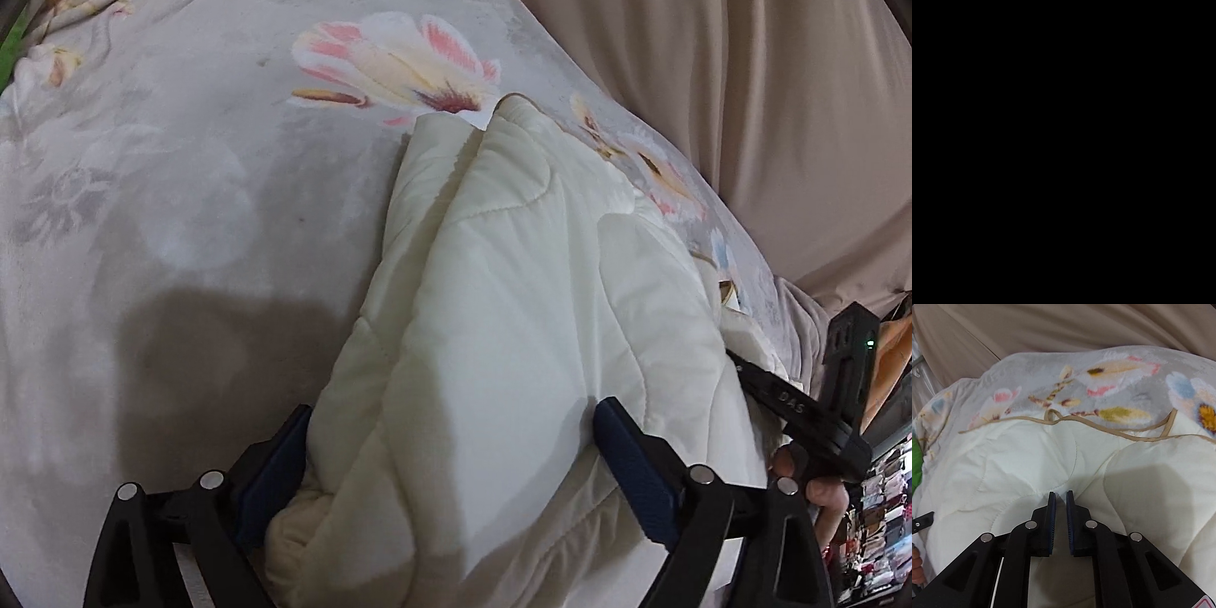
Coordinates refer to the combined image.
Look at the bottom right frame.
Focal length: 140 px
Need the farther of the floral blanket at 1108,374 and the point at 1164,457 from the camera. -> the floral blanket at 1108,374
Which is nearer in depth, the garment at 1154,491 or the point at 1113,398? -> the garment at 1154,491
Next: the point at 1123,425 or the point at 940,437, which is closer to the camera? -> the point at 1123,425
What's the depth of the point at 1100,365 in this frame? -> ~255mm
